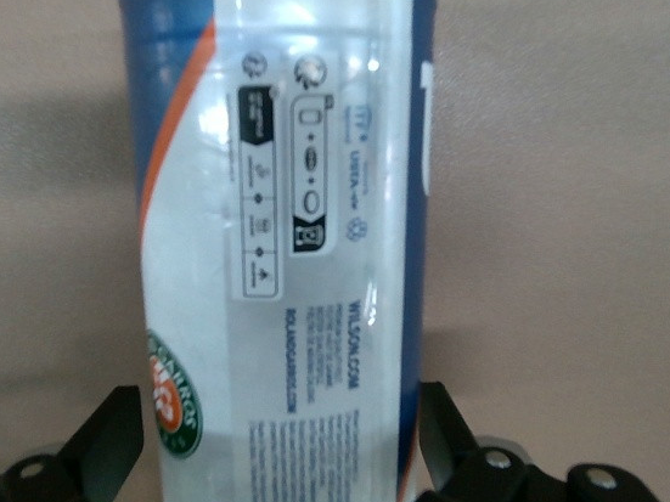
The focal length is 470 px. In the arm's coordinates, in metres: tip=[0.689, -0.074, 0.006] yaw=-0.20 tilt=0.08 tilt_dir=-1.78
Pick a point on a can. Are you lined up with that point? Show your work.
Can: pixel (280, 43)
Going straight down, the gripper lands at: (282, 375)
Error right in the picture ~ 0.005 m
Error up in the picture ~ 0.106 m
Picture right, in the arm's axes = (cos(yaw), sin(yaw)) = (cos(-0.20), sin(-0.20)) = (0.980, -0.199)
Picture up, in the arm's axes = (-sin(yaw), cos(yaw)) = (0.199, 0.980)
Move = error right * picture right + error up * picture up = 0.005 * (0.980, -0.199) + 0.106 * (0.199, 0.980) = (0.026, 0.103) m
New position = tip + move = (0.689, -0.074) + (0.026, 0.103) = (0.715, 0.029) m
Distance to move = sqrt(0.026**2 + 0.103**2) = 0.106 m
Lined up (within 0.02 m)? 0.106 >= 0.02, so no
